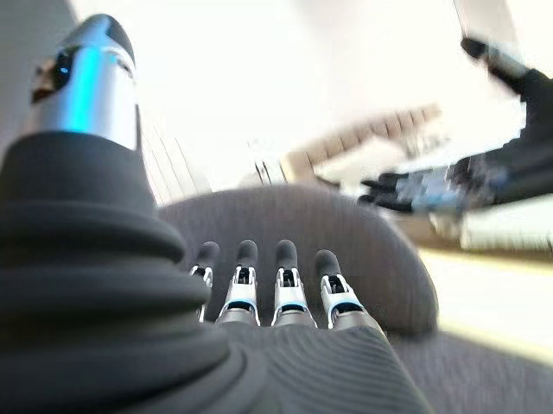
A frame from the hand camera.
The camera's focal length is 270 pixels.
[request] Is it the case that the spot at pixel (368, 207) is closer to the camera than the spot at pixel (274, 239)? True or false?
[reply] True
